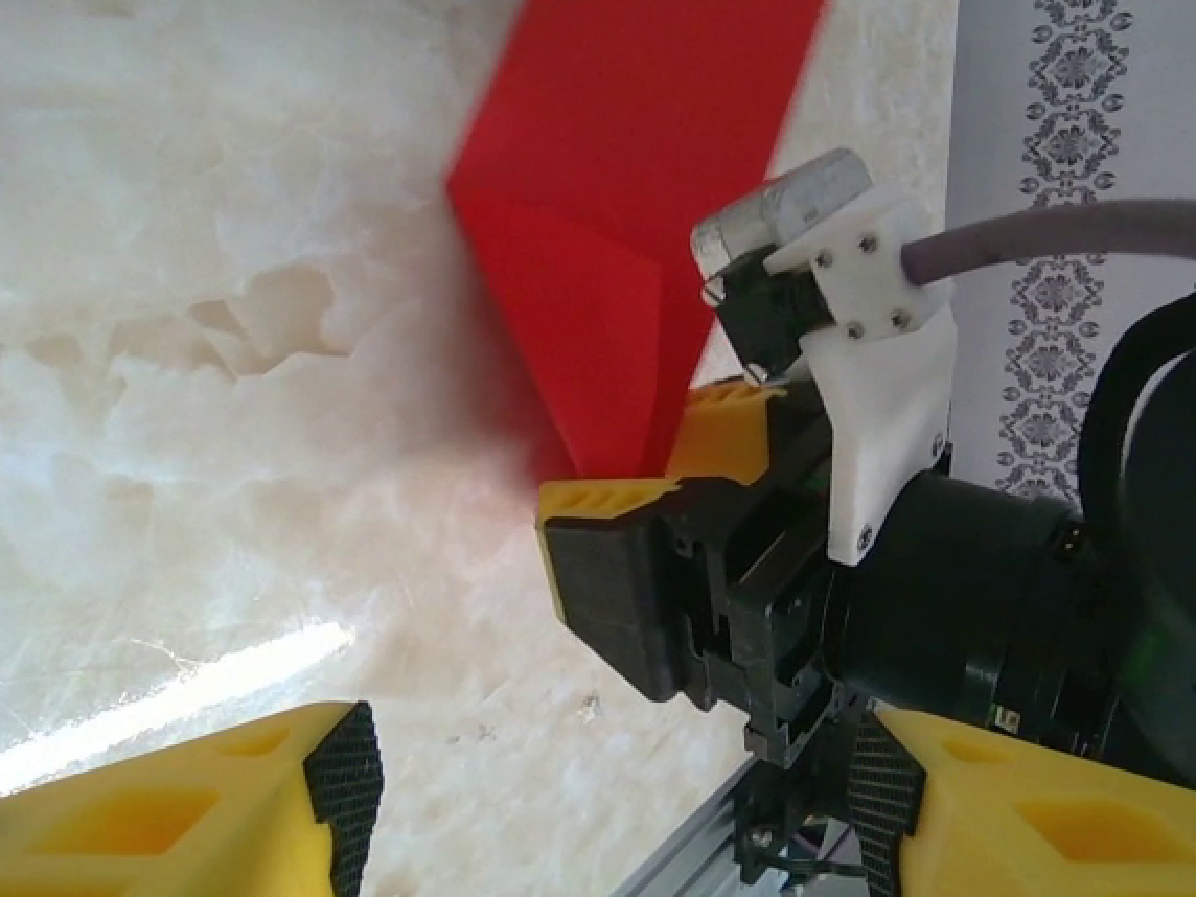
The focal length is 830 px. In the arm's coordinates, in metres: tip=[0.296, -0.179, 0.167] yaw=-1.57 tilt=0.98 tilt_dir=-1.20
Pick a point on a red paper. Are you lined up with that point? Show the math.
Red paper: pixel (615, 113)
Spot straight below the gripper: (63, 535)
Gap right in the image: about 0.146 m
Gap up in the image: about 0.112 m
Image right, in the arm's axes = (cos(yaw), sin(yaw)) = (cos(-1.57), sin(-1.57)) = (0.001, -1.000)
Image up, in the arm's axes = (-sin(yaw), cos(yaw)) = (1.000, 0.001)
Move = gap right * image right + gap up * image up = 0.146 * (0.001, -1.000) + 0.112 * (1.000, 0.001) = (0.112, -0.146) m
Target = tip + move = (0.296, -0.179) + (0.112, -0.146) = (0.408, -0.325) m
Length of the move = sqrt(0.112^2 + (-0.146)^2) = 0.184 m
Lined up (within 0.02 m)? 0.184 >= 0.02, so no
